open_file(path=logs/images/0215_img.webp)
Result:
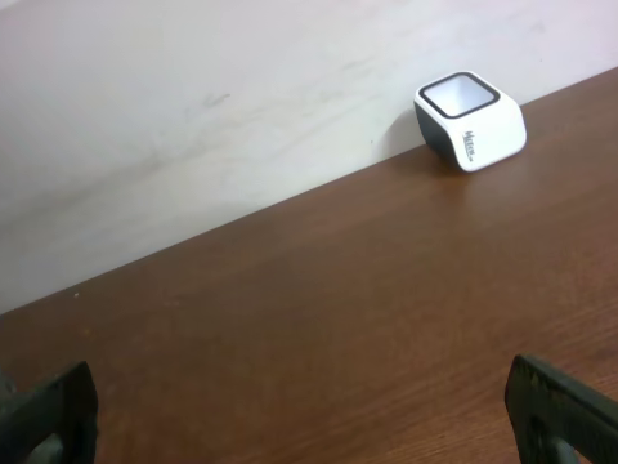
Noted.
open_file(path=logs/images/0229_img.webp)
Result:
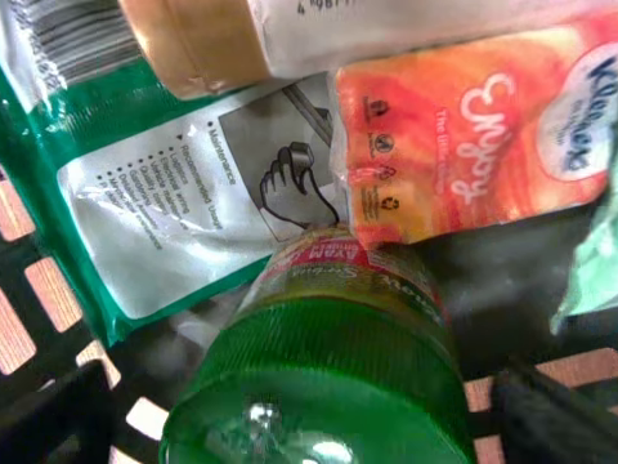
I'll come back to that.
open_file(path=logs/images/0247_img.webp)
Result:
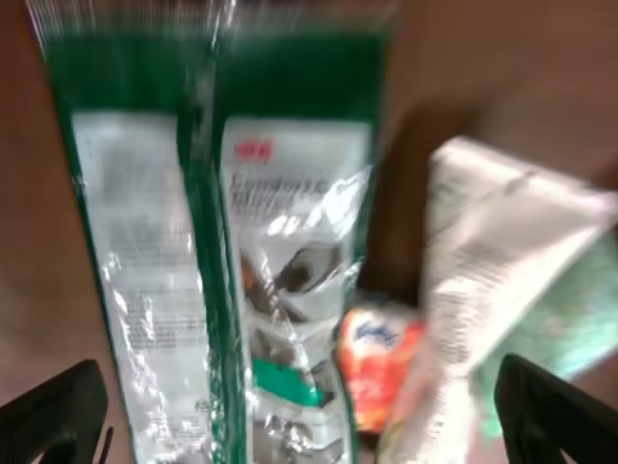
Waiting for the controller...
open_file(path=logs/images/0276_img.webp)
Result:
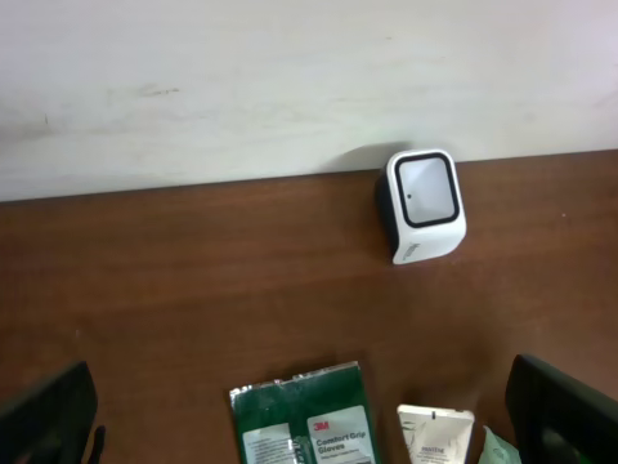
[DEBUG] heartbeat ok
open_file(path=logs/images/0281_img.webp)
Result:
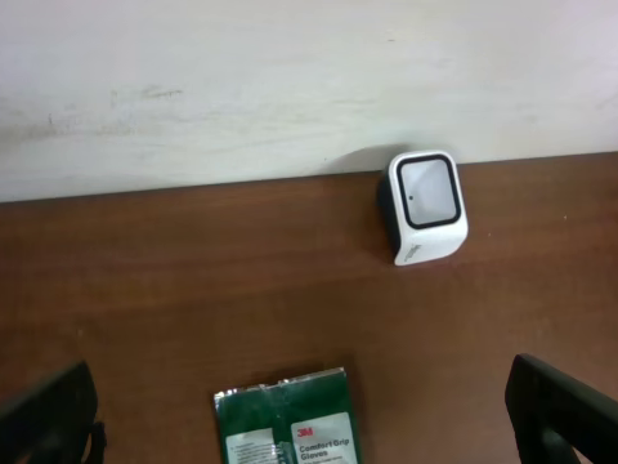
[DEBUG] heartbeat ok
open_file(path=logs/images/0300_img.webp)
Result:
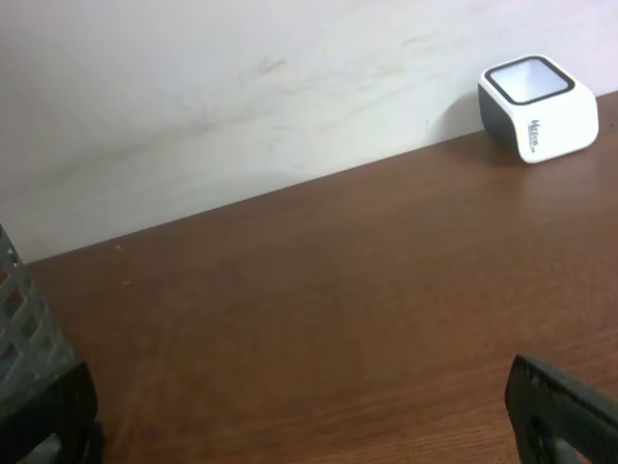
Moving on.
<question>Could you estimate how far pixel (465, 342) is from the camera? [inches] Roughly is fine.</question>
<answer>12 inches</answer>
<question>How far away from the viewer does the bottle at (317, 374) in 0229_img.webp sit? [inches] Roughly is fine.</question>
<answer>3 inches</answer>
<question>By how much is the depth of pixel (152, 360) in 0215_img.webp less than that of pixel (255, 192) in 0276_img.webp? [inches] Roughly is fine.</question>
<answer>5 inches</answer>
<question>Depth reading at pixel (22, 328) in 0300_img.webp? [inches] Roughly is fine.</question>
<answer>12 inches</answer>
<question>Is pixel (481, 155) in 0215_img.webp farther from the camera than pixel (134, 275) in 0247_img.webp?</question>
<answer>Yes</answer>
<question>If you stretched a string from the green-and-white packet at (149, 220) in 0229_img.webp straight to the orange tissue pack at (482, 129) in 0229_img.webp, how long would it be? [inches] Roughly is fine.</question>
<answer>4 inches</answer>
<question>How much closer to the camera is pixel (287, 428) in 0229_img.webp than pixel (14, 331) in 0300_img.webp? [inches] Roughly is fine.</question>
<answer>9 inches</answer>
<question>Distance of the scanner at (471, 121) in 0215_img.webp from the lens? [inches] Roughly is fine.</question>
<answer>19 inches</answer>
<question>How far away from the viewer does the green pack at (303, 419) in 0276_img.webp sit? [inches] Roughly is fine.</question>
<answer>17 inches</answer>
